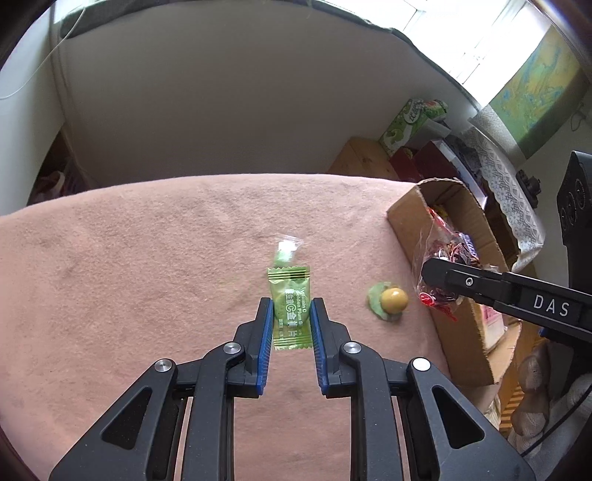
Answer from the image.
camera depth of the cardboard box at pixel column 411, row 221 = 23.1 centimetres
more distant: the green candy packet at pixel column 289, row 307 or the green wrapper at pixel column 374, row 299 = the green wrapper
farther object (the green sweet at pixel column 286, row 248 | the green box at pixel column 407, row 122) = the green box
viewer distance to the point at column 333, row 215 = 24.2 centimetres
further back: the pink cloth at pixel column 129, row 281 or the point at column 195, row 198 = the point at column 195, row 198
distance camera to the point at column 322, row 98 = 59.5 centimetres
